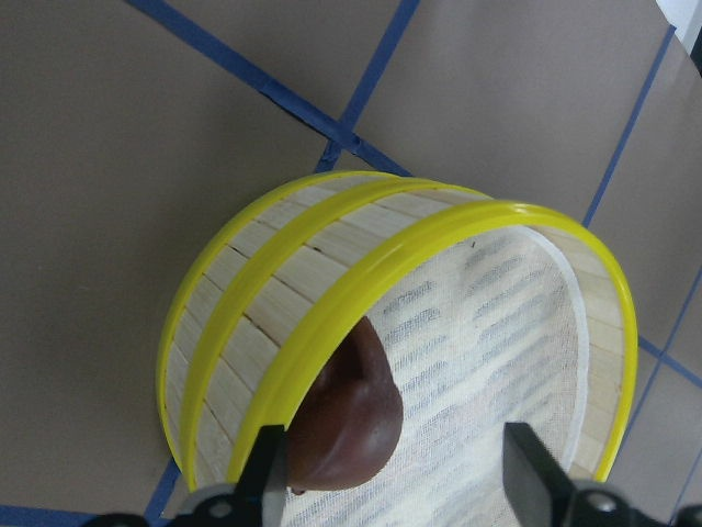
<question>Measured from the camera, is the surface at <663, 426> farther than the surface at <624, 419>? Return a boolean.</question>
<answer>True</answer>
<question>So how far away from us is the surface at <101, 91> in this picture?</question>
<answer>0.215 m.</answer>
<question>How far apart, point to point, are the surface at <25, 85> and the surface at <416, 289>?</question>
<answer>0.179 m.</answer>
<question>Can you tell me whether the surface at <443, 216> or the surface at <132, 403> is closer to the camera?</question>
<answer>The surface at <443, 216>.</answer>
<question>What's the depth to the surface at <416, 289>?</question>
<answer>0.222 m.</answer>
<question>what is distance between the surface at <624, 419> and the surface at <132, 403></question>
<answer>0.260 m.</answer>
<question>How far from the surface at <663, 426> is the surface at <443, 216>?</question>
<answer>0.582 m.</answer>
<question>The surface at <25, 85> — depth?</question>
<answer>0.201 m.</answer>
